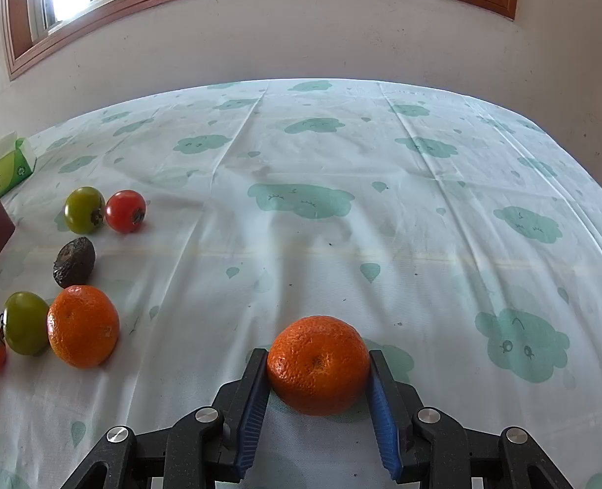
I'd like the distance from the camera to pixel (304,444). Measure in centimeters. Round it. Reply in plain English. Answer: The distance from the camera to pixel (304,444) is 10 centimeters.
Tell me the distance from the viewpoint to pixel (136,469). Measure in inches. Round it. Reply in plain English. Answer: The distance from the camera to pixel (136,469) is 2 inches.
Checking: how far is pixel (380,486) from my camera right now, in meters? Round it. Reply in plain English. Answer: The estimated depth of pixel (380,486) from the camera is 0.08 meters.
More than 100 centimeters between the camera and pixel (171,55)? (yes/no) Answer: no
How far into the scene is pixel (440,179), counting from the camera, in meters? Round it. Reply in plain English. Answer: Along the camera's viewing axis, pixel (440,179) is 0.23 meters out.
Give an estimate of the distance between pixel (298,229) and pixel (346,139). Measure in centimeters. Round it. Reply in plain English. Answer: From pixel (298,229) to pixel (346,139) it is 14 centimeters.
